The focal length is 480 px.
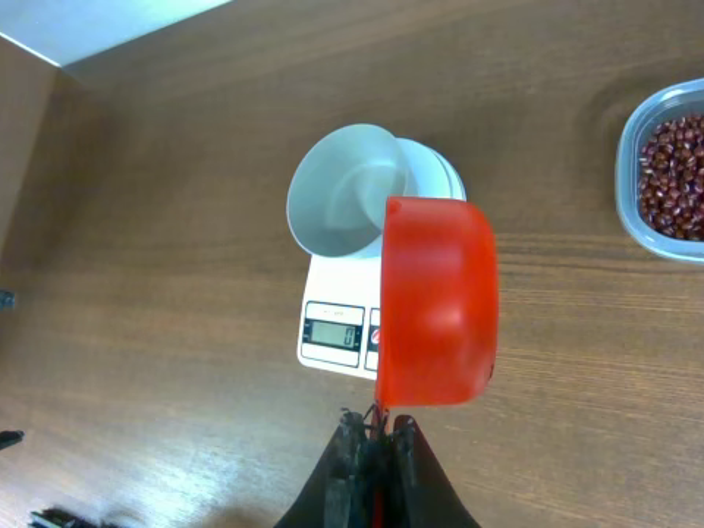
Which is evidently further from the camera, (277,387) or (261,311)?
(261,311)

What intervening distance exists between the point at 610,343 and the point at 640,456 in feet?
0.256

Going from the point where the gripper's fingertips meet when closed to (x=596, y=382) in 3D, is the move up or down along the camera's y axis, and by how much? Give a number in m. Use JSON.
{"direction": "down", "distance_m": 0.052}

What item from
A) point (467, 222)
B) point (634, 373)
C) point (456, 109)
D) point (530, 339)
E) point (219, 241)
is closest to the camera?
point (467, 222)

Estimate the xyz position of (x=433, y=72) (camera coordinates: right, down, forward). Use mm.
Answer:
(85, -199, 490)

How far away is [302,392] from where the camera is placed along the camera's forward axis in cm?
47.5

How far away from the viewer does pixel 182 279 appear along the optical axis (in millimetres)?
619

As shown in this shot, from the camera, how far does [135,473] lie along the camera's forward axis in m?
0.577

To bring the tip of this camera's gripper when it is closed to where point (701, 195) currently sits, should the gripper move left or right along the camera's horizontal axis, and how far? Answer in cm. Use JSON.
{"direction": "right", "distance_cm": 21.4}

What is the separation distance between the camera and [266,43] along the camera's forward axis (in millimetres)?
654

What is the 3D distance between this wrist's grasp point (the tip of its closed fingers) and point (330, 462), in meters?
0.026

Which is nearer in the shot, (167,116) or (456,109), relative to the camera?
(456,109)

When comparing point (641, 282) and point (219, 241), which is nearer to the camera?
point (641, 282)

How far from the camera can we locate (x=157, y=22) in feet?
2.665

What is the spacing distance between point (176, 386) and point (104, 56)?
66.8cm

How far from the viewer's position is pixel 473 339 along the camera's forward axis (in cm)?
9.2

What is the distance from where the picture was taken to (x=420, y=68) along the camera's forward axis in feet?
1.639

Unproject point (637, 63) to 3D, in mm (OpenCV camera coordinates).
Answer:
(238, -167, 378)

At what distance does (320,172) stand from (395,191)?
7.4cm

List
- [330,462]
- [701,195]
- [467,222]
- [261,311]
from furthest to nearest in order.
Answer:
1. [261,311]
2. [701,195]
3. [467,222]
4. [330,462]

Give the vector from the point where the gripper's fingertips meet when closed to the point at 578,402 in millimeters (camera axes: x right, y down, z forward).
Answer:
(161, 68, 245)

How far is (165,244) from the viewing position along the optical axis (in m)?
0.659

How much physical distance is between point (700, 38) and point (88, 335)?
785mm

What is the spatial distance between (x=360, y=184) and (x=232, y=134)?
27.3cm

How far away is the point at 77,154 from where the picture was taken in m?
0.860

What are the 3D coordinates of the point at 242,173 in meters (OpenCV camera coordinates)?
(-0.136, -0.113, 0.610)

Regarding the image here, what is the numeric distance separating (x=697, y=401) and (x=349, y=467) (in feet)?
1.089
